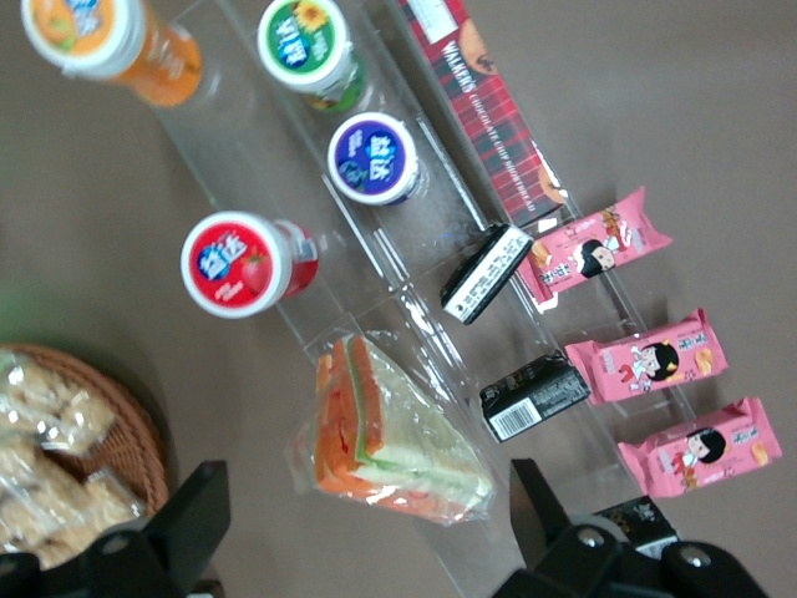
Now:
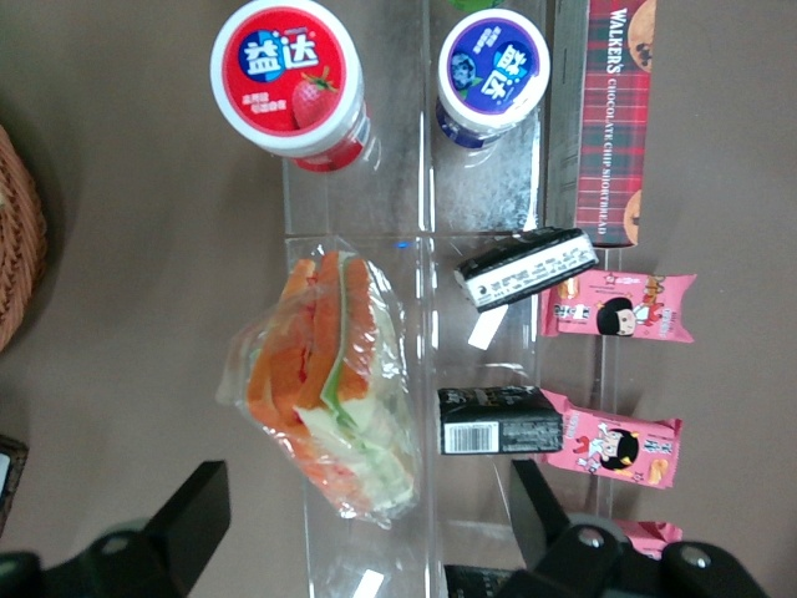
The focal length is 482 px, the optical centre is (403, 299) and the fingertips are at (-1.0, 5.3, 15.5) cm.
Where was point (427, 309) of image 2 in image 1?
[438, 334]
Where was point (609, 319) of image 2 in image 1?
[589, 262]
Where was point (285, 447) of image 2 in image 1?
[363, 500]
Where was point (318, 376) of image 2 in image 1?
[353, 444]
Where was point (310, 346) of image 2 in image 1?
[343, 423]
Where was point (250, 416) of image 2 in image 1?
[327, 491]
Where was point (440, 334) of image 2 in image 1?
[458, 348]
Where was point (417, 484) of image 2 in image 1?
[488, 474]
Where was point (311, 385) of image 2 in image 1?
[352, 452]
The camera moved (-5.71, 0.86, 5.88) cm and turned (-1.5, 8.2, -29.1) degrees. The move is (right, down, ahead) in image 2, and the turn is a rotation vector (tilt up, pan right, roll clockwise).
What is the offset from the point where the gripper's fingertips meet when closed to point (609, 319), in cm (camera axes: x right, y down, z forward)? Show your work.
Same point in image 1: (589, 262)
Lens distortion: small
With the camera's turn undone = (589, 262) rotated by (1.5, -8.2, 29.1) degrees = (514, 326)
Disparity in x = 514 - 609 = -95 px
Pixels from centre = 514 - 403 = 111 px
Depth = (focal length * move right - pixels from centre * move ahead) / disparity = (482 * (-5.71) - 111 * 5.88) / (-95) = (-2752.22 - 652.68) / (-95) = -3404.9 / (-95) = 35.8 cm
Right of the camera = (x - centre x) * depth / focal length = (609 - 403) * 35.8 / 482 = 15.3 cm
Down from the camera = (y - centre y) * depth / focal length = (319 - 299) * 35.8 / 482 = 1.5 cm
From the fingertips = (right, down, depth) - fingertips = (15.3, 1.5, 35.8) - (-1.0, 5.3, 15.5) = (16.3, -3.8, 20.3) cm
Between the fingers? no
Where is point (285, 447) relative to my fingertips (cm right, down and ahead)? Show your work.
Same point in image 1: (363, 500)
Lens distortion: small
With the camera's turn undone = (363, 500) rotated by (1.5, -8.2, 29.1) degrees = (203, 430)
Disparity in x = 203 - 285 = -82 px
Pixels from centre = 203 - 403 = -200 px
Depth = (focal length * move right - pixels from centre * move ahead) / disparity = (482 * (-5.71) - (-200) * 5.88) / (-82) = (-2752.22 - (-1176)) / (-82) = -1576.22 / (-82) = 19.2 cm
Right of the camera = (x - centre x) * depth / focal length = (285 - 403) * 19.2 / 482 = -4.7 cm
Down from the camera = (y - centre y) * depth / focal length = (447 - 299) * 19.2 / 482 = 5.9 cm
From the fingertips = (right, down, depth) - fingertips = (-4.7, 5.9, 19.2) - (-1.0, 5.3, 15.5) = (-3.7, 0.6, 3.7) cm
Between the fingers? no
